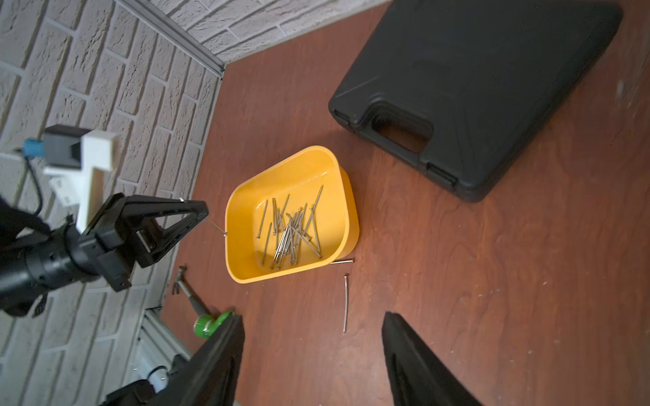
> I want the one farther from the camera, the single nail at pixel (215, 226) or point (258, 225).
Of the two, the single nail at pixel (215, 226) and point (258, 225), the farther is the single nail at pixel (215, 226).
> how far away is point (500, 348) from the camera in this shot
Point (500, 348) appears at a camera distance of 23.3 cm.
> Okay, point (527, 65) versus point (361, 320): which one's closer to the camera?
Looking at point (527, 65) and point (361, 320), what sits nearer the lens is point (527, 65).
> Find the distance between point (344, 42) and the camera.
The distance from the camera to point (344, 42) comes out to 43.5 cm.
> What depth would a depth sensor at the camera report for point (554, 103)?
In this image, the depth of point (554, 103) is roughly 21.5 cm.
